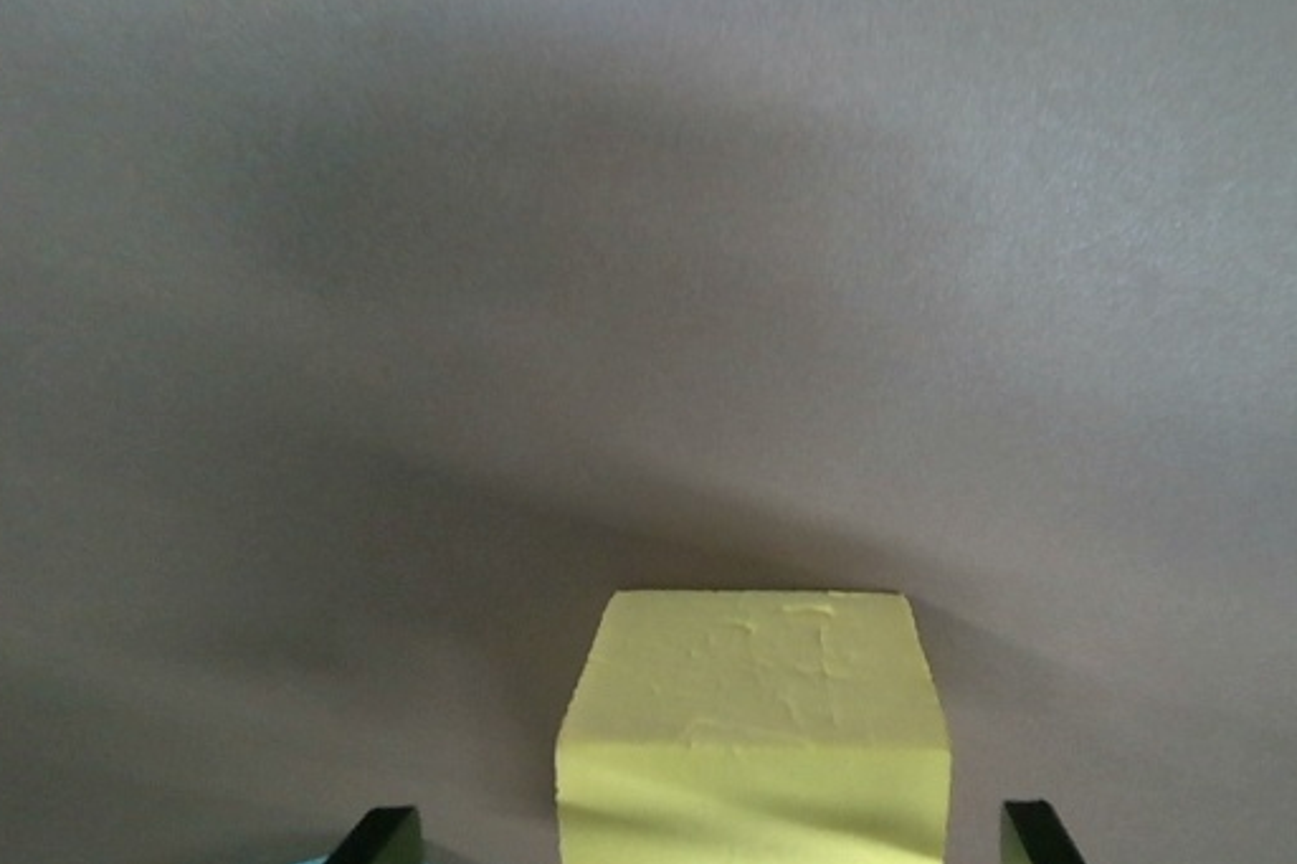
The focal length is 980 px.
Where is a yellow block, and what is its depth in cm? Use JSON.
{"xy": [758, 766], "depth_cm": 15.1}
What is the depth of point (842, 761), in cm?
15.0
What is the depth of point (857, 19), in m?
0.176
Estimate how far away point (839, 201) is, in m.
0.185
